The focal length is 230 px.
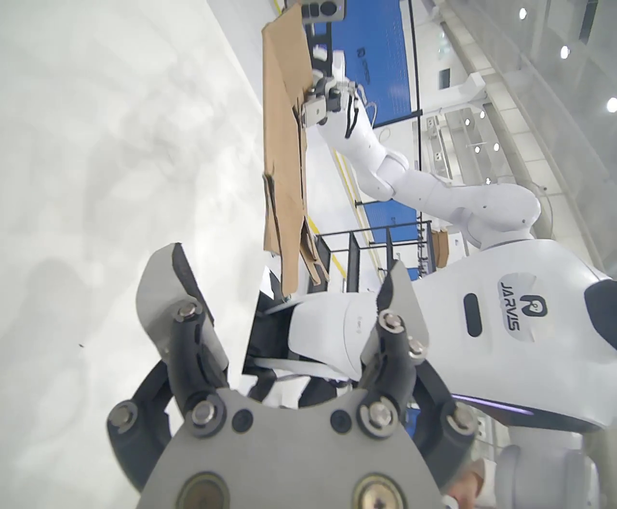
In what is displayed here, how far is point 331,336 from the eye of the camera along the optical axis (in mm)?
557

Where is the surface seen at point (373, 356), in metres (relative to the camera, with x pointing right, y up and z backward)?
(0.029, -0.035, -0.083)

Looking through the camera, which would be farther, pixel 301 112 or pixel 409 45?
pixel 409 45

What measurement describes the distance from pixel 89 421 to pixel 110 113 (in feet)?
1.13

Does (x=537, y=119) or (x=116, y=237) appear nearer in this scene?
(x=116, y=237)

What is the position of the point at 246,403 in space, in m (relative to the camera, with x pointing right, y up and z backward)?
(-0.013, -0.039, -0.061)

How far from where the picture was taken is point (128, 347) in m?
0.27

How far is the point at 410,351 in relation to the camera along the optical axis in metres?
0.08

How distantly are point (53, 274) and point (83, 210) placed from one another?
7.1 centimetres

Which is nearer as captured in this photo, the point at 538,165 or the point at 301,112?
the point at 301,112

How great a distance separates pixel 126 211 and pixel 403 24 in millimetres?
3110

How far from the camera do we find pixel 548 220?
324.6 centimetres

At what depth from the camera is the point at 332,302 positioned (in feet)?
2.02

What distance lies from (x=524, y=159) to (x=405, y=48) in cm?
334.6

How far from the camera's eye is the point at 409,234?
3.04 metres

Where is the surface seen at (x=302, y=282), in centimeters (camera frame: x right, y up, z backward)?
(7.0, -21.1, -211.1)

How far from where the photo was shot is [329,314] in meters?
0.59

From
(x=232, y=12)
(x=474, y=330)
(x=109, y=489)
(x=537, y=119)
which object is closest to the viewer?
(x=109, y=489)

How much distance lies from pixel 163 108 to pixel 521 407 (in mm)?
660

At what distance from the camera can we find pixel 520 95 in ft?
12.10

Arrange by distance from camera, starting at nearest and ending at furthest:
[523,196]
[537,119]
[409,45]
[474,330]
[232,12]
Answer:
[474,330] → [523,196] → [232,12] → [409,45] → [537,119]

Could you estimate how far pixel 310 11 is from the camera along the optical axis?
233 mm

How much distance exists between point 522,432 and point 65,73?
2.425ft
